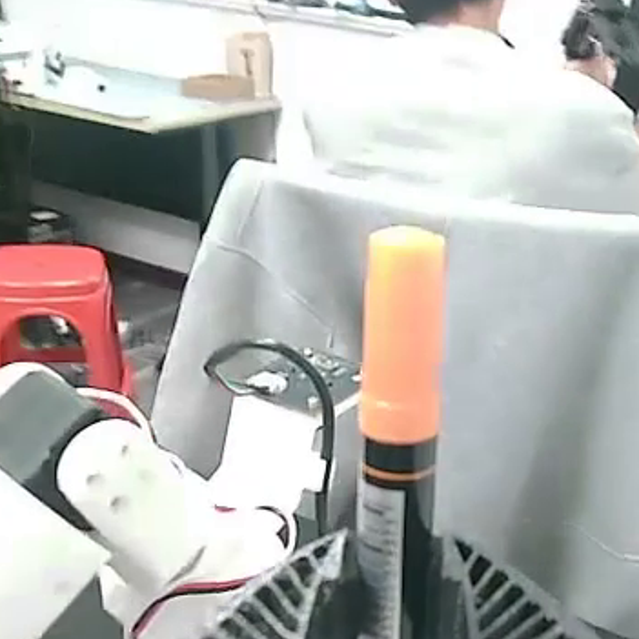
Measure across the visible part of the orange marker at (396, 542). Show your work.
Physical size ≈ 1.2 cm
Opposite edges: (356, 541), (433, 543)
Size in pixels = √((433 - 356)² + (543 - 541)²) = 77 px
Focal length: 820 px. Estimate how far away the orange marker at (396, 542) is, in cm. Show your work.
Depth = focal length · physical size / size in pixels = 820 · 1.2 / 77 = 12.8 cm
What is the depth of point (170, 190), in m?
2.550
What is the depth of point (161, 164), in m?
2.521
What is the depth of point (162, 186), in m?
2.554
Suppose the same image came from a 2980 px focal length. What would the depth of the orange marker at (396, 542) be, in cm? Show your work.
Depth = focal length · physical size / size in pixels = 2980 · 1.2 / 77 = 46.4 cm
